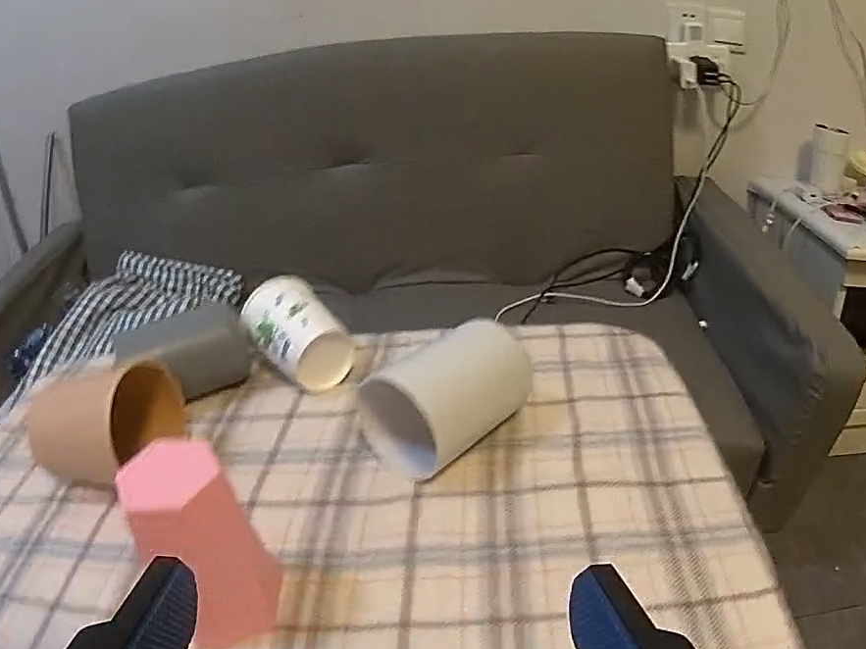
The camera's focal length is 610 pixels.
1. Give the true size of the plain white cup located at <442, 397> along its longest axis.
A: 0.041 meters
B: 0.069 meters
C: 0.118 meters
C
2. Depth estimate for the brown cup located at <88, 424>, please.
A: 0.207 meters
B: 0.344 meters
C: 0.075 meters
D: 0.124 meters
B
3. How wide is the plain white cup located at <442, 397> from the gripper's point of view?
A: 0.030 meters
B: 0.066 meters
B
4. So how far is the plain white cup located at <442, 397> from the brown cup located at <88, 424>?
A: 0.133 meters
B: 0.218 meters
B
